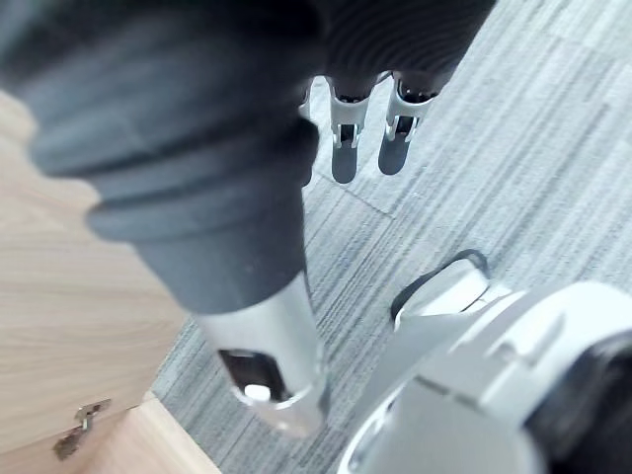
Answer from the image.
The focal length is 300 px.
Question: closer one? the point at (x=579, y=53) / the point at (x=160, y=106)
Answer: The closer one is the point at (x=160, y=106).

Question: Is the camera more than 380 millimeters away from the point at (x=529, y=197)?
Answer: Yes

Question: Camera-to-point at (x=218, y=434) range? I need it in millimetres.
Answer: Roughly 603 millimeters from the viewpoint.

